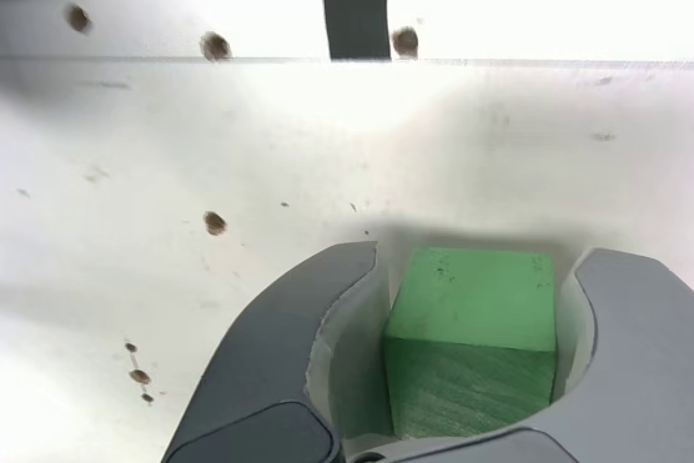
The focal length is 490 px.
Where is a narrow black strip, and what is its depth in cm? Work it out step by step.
Location: (357, 23)
Edge pixels: (326, 26), (387, 24)
Apparent size = sqrt((387 - 326)**2 + (26 - 24)**2) = 61 px
True size ~ 1.9 cm
Depth = focal length * true size / apparent size = 490 * 1.9 / 61 = 15.3 cm
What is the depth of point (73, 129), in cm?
19.1
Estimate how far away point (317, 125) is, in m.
0.169
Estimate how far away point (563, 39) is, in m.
0.140
